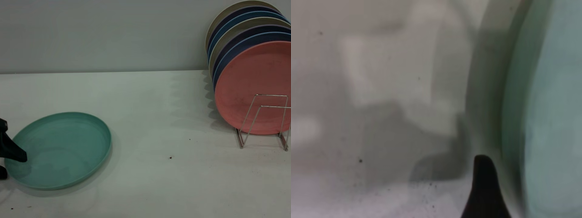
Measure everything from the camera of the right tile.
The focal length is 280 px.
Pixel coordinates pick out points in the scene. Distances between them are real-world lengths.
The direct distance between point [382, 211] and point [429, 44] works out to 7cm.
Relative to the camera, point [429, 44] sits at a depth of 11cm.
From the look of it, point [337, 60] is 9cm from the camera.
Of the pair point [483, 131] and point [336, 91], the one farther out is point [483, 131].
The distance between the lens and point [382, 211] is 11cm.
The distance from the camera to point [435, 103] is 12cm.
